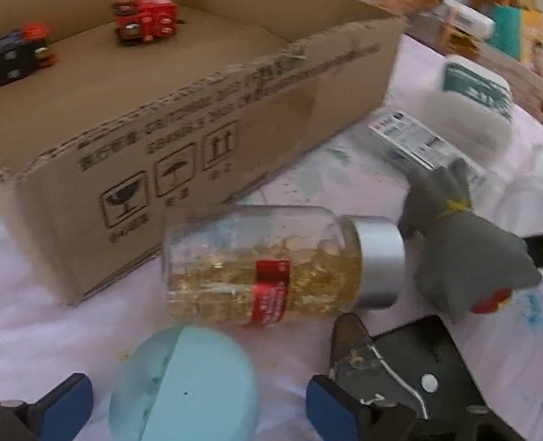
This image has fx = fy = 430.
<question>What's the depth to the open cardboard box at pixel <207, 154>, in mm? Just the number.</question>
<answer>171</answer>
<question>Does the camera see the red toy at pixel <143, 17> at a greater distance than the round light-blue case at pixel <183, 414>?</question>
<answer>Yes.</answer>
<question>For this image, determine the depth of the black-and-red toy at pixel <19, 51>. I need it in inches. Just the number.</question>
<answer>9.7</answer>
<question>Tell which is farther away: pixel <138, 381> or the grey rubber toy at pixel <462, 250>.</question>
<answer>grey rubber toy at pixel <462, 250></answer>
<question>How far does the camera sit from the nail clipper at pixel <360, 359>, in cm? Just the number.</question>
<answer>15.0</answer>
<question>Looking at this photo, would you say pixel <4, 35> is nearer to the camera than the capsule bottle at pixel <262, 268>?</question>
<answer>No.</answer>
